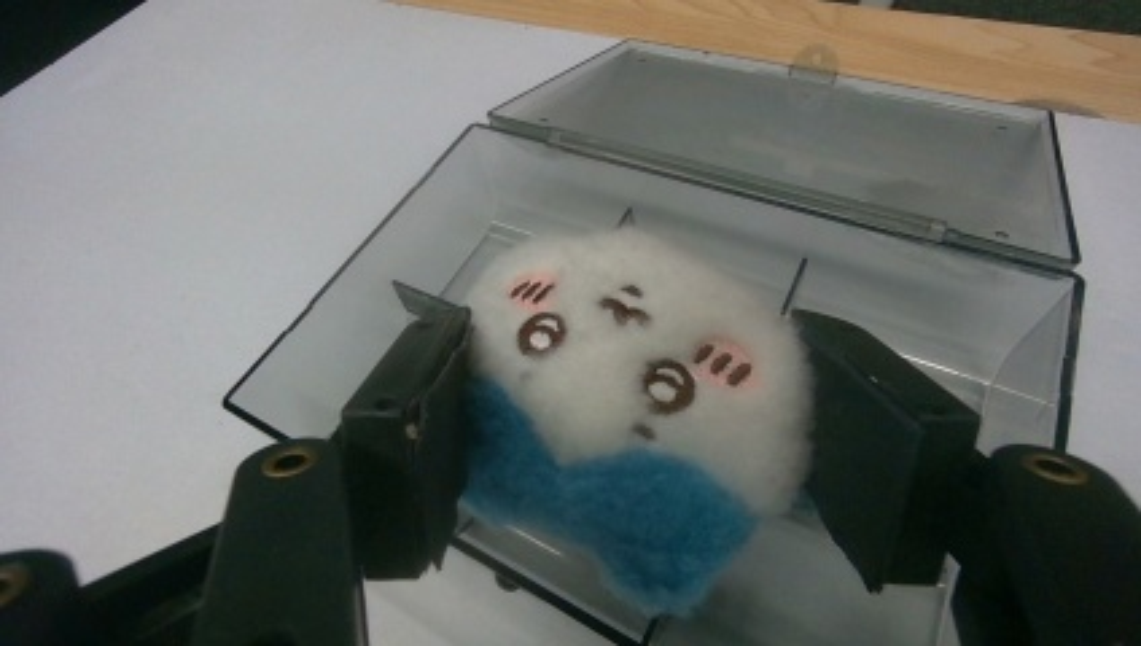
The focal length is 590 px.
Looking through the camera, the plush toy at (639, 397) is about 7.2 cm away.
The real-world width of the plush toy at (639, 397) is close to 4.9 cm.
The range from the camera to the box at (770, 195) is 17.3 cm.
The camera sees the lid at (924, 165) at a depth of 22.5 cm.
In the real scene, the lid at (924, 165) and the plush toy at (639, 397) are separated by 21.2 cm, point to point.
